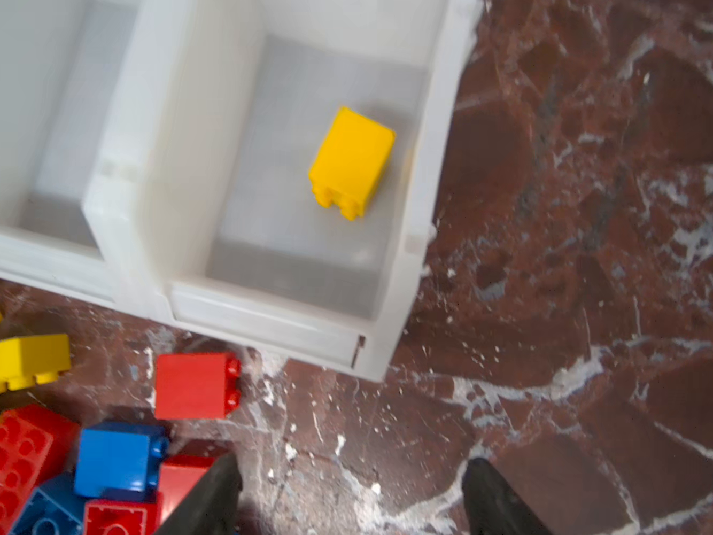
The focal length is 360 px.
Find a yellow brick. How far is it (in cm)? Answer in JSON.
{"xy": [347, 169], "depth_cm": 18.2}
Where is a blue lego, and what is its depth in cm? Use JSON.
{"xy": [122, 450], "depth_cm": 19.3}
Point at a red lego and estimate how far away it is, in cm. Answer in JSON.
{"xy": [33, 436], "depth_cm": 19.0}
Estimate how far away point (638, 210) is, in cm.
20.8
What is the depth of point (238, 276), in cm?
21.1
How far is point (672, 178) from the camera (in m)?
0.209
